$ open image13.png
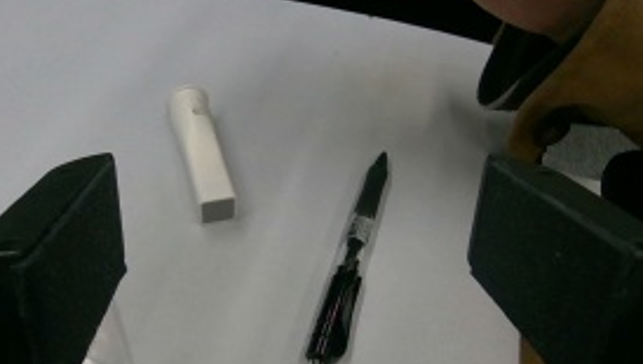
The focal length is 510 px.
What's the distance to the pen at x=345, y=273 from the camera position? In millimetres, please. 245 mm
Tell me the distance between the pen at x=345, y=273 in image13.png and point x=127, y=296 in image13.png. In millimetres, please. 104 mm
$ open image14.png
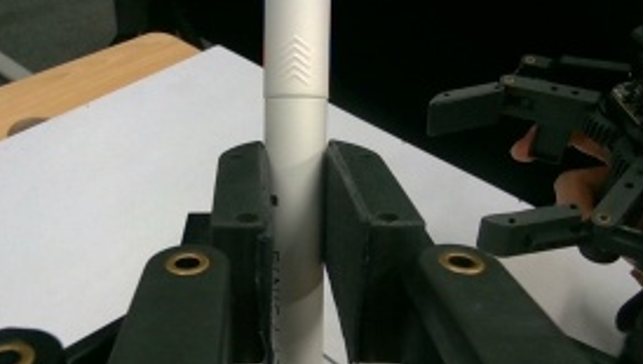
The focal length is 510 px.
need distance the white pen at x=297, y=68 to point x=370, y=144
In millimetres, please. 437 mm
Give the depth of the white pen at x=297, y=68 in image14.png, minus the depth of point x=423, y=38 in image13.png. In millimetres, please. -313 mm
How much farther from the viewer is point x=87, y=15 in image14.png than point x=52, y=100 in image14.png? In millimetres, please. 1485 mm
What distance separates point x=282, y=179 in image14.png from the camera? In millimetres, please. 93 mm
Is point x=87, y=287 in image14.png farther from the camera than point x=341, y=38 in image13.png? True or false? false
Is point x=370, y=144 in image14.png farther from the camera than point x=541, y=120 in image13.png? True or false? true
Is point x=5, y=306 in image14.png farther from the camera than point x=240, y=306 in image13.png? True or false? true
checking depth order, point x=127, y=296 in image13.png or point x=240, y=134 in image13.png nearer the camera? point x=127, y=296 in image13.png
